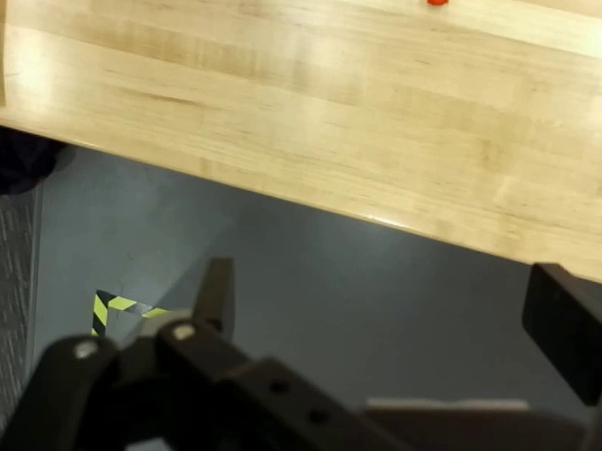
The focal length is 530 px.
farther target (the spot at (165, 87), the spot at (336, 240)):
The spot at (336, 240).
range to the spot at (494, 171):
45.3 cm.
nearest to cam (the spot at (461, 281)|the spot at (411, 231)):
The spot at (411, 231).
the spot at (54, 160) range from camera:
162.2 cm.
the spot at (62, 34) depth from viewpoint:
47.1 cm.
